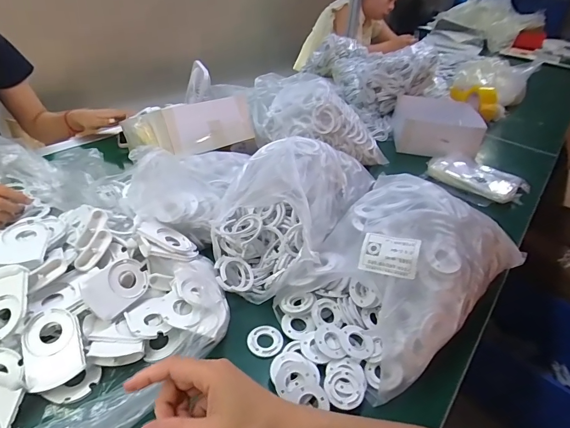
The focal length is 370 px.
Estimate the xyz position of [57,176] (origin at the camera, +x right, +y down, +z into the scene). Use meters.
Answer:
(-0.436, -0.072, 0.699)

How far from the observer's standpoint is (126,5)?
2258 mm

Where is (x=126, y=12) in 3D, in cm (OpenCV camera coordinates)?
(-98.9, -125.9, 228.4)

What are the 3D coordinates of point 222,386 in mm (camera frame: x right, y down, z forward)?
(-52, 142, 300)

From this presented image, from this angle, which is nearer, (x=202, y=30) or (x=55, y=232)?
(x=55, y=232)

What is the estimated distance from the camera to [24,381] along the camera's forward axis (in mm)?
379

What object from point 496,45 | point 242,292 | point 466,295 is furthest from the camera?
point 496,45

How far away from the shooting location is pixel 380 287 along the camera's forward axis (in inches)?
17.81

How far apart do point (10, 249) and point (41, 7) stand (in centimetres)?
247.1

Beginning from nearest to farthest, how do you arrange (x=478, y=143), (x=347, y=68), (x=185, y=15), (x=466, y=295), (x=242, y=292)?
(x=466, y=295) < (x=242, y=292) < (x=478, y=143) < (x=347, y=68) < (x=185, y=15)

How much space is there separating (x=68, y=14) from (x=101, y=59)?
0.965ft

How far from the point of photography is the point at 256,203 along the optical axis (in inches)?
19.58

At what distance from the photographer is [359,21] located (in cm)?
167.6

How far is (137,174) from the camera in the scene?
20.90 inches

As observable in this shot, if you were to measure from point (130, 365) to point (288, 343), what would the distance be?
18.9 centimetres

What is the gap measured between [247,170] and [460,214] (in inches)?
12.11

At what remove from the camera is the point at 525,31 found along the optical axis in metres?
2.19

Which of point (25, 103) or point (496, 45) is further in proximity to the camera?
point (496, 45)

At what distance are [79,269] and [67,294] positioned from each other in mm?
33

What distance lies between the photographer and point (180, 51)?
2.34 metres

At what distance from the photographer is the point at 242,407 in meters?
0.29

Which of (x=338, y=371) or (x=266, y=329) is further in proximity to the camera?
(x=266, y=329)

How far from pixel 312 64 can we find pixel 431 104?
400mm
